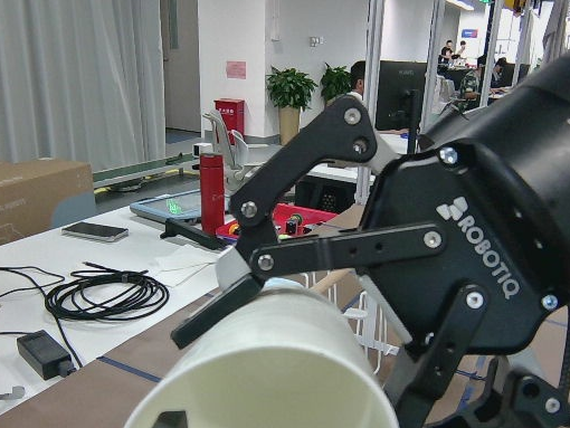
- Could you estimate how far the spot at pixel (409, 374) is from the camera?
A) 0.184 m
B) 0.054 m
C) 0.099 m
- A
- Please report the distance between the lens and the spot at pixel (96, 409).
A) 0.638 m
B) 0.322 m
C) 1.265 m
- A
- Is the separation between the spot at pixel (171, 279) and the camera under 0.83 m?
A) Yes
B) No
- B
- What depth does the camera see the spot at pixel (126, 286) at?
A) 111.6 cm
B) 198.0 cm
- A
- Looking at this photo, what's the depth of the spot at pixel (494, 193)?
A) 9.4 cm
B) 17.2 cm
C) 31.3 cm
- B
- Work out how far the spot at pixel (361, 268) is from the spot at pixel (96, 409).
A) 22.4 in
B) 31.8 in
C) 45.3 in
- A
